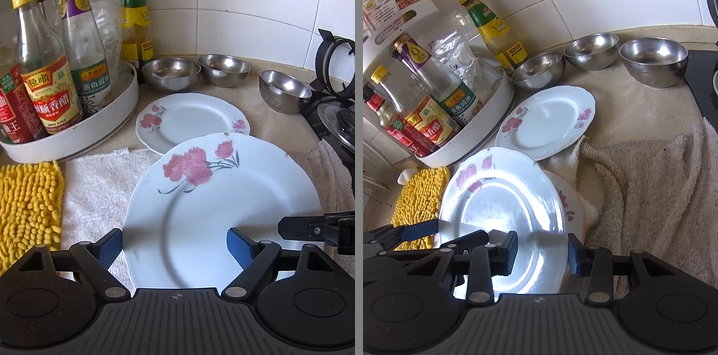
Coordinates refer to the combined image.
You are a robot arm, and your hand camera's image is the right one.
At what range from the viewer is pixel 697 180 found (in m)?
0.162

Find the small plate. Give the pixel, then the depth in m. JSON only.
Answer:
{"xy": [546, 123], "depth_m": 0.317}

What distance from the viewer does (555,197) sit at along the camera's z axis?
0.128 metres

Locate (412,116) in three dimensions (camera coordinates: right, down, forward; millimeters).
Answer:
(-219, -109, 294)

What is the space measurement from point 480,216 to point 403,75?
11.63 inches

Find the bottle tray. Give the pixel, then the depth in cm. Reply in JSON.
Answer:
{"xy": [480, 128], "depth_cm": 35.6}

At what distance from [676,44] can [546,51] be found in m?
0.303

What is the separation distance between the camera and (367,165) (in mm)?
444

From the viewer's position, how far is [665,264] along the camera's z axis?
70 millimetres

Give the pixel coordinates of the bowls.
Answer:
(654, 62)

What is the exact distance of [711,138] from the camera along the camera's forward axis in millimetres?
170

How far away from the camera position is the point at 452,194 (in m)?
0.183

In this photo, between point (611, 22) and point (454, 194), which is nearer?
point (454, 194)

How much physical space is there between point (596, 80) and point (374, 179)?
2.102ft

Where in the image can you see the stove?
(715, 115)

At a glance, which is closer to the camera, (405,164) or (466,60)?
(466,60)

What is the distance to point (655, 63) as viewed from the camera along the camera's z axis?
26.1 cm

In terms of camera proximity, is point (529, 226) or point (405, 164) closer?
point (529, 226)

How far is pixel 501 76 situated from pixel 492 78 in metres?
0.019

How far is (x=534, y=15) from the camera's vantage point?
1.179 feet

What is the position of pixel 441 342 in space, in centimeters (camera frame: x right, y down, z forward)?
(-2.4, 3.9, 3.3)
